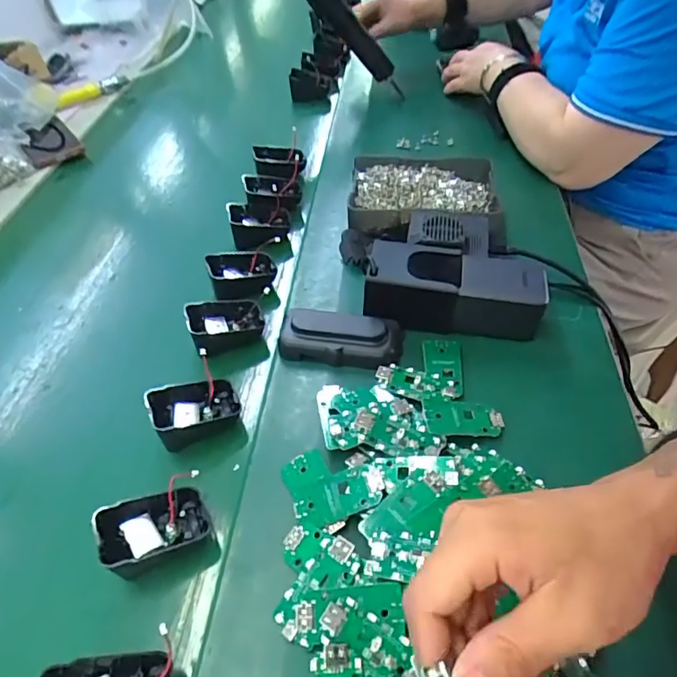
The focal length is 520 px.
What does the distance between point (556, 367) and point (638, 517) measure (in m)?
0.24

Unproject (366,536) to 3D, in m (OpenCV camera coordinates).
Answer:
(0.018, 0.132, 0.346)

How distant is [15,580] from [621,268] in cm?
78.8

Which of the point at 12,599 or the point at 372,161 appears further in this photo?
the point at 372,161

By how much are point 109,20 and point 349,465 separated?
49.54 inches

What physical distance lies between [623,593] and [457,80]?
80.1 cm

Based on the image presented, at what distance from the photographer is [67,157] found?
0.79 metres

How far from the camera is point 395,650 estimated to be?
0.979 feet

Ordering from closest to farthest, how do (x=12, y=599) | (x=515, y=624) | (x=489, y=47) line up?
(x=515, y=624), (x=12, y=599), (x=489, y=47)

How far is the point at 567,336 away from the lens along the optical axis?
47.5cm

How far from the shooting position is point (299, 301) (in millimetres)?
514

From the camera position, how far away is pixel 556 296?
50.3 cm

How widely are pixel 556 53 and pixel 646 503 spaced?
0.65 metres

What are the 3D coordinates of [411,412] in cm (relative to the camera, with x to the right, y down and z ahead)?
(5.6, 5.7, 40.2)

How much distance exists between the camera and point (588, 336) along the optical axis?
1.571ft

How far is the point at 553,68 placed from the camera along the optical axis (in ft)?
2.23

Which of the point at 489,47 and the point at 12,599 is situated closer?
the point at 12,599

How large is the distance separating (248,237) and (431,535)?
0.38m

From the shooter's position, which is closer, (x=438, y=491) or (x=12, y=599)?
(x=438, y=491)

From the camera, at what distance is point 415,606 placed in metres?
0.21

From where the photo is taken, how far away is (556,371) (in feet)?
1.49

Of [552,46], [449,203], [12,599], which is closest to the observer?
[12,599]

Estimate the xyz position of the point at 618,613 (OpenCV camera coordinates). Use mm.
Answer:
(108, 106, 202)
